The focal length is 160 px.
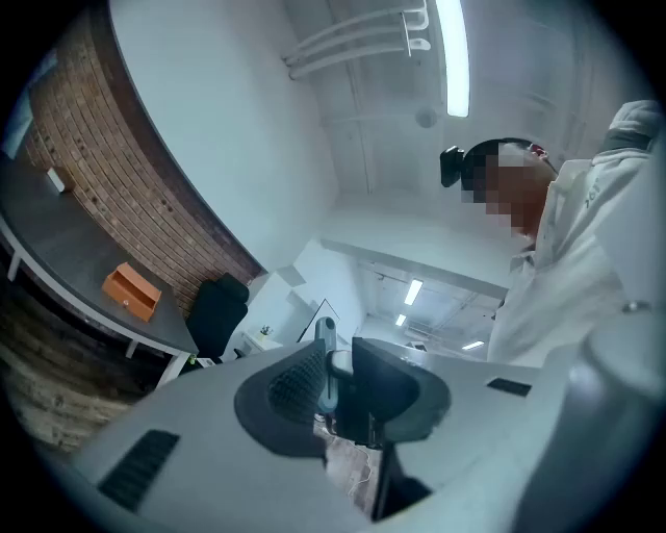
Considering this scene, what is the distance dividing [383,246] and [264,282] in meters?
1.300

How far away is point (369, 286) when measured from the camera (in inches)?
171.02

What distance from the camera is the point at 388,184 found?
1.943m

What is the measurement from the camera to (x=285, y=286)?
5.968 ft

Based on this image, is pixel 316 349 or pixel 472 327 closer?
pixel 316 349

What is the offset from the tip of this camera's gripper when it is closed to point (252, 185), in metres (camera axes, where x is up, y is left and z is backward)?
(0.721, 0.711, -1.069)

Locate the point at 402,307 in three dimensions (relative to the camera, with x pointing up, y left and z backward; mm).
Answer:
(-1369, -2097, -4554)

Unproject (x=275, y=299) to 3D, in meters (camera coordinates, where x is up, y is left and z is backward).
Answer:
(-0.412, 0.680, -1.719)

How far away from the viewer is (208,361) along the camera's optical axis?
0.921 m

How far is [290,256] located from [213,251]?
2.495 feet

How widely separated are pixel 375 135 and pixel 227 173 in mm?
1591

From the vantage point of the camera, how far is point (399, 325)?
17.307ft

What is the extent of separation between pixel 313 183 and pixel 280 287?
1.326 metres

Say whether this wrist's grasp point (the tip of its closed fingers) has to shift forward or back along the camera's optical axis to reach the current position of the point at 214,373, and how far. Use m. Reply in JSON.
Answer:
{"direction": "back", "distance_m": 0.055}

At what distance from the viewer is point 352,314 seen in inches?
186.31

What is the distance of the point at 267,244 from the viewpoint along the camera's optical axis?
1509mm

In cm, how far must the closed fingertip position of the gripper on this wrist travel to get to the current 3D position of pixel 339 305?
366.7

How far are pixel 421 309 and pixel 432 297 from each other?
91.3 centimetres

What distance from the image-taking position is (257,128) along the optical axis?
1003 mm

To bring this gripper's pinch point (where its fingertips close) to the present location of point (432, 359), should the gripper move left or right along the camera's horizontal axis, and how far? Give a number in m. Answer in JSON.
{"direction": "right", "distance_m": 0.044}

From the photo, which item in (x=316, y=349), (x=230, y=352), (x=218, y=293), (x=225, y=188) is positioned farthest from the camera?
(x=230, y=352)

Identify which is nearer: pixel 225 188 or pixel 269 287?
pixel 225 188

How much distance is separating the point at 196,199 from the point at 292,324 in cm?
201.6

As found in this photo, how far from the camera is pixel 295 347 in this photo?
0.093 meters

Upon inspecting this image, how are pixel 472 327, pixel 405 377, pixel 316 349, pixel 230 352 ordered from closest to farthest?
pixel 405 377 → pixel 316 349 → pixel 230 352 → pixel 472 327

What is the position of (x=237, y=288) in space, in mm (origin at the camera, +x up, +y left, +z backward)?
(-233, 884, -1298)

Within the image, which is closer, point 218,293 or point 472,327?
point 218,293
